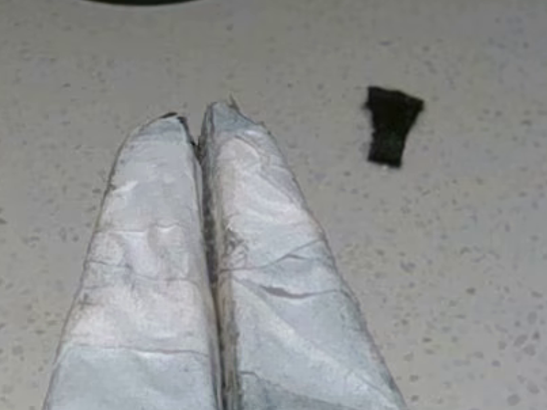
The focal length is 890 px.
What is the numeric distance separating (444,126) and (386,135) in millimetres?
28

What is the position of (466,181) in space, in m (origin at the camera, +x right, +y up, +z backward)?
(0.074, 0.010, -0.368)

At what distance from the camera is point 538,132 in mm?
395

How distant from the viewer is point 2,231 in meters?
0.32

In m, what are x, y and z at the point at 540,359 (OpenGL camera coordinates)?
(0.086, -0.051, -0.311)

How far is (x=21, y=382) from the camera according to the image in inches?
10.81

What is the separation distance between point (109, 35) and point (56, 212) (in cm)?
11.9

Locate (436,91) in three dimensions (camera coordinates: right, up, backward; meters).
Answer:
(0.070, 0.050, -0.408)

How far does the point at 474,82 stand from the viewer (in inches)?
16.38

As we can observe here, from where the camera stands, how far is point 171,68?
0.40 meters

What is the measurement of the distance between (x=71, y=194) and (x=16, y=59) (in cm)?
9.5

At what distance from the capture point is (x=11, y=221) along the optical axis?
1.057 feet

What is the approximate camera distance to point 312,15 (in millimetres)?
442

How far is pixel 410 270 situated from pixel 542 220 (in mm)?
62

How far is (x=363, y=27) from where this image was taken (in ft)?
1.44

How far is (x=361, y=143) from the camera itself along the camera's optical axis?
0.38 m
